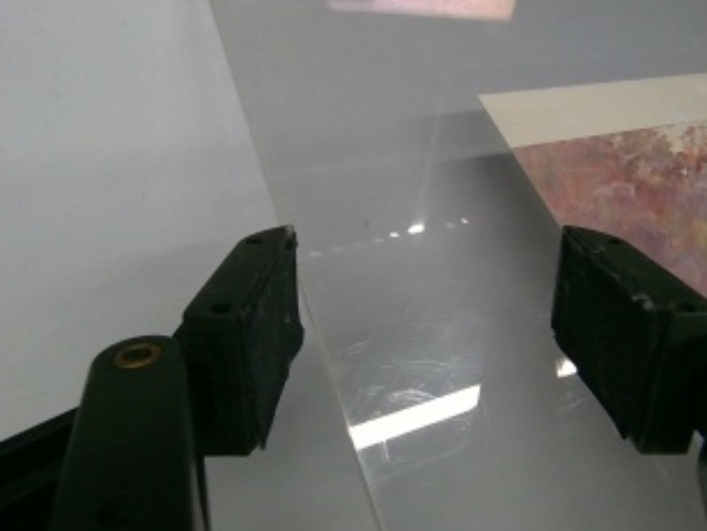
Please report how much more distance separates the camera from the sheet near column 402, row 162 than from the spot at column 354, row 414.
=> 33 mm
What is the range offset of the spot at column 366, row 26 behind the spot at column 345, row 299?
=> 41 mm
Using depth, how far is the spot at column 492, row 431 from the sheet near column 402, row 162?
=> 87 mm
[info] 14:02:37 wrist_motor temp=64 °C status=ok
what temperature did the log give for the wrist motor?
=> 64 °c
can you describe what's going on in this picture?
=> two black gripper fingers reach in over a shiny, see-through sheet lying on a pale surface. the sheet has some scratches and bright light reflections on it. on the right there's part of a picture or print with mottled pink and purple colours and a cream border.
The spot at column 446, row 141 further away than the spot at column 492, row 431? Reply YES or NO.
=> YES
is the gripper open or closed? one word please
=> open
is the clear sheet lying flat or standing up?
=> lying flat
